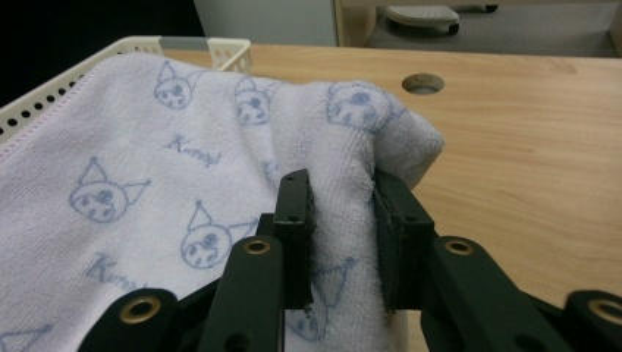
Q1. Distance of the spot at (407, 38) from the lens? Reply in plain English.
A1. The spot at (407, 38) sits 1696 mm from the camera.

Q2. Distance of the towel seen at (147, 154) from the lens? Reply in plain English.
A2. The towel seen at (147, 154) sits 123 mm from the camera.

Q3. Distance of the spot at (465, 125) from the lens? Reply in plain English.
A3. The spot at (465, 125) sits 320 mm from the camera.

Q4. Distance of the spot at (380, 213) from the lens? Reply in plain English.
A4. The spot at (380, 213) sits 85 mm from the camera.

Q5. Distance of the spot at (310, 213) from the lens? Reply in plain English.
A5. The spot at (310, 213) sits 86 mm from the camera.

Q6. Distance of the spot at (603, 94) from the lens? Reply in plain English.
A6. The spot at (603, 94) sits 321 mm from the camera.

